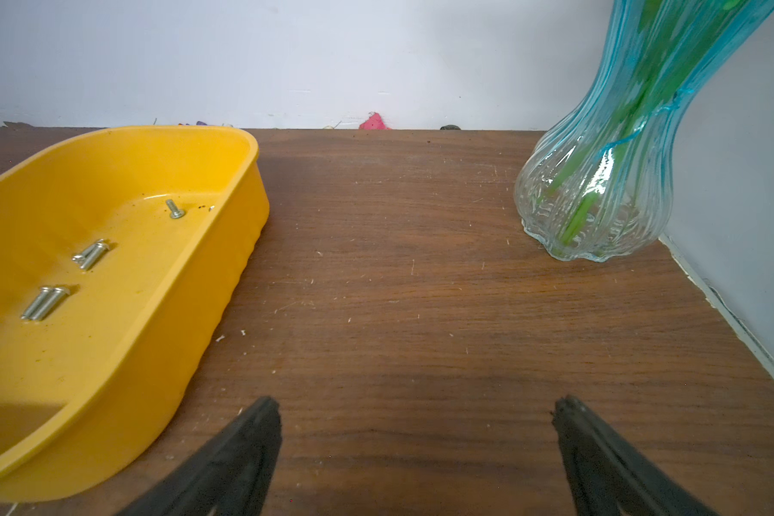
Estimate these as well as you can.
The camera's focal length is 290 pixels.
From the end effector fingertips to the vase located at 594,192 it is twenty centimetres.
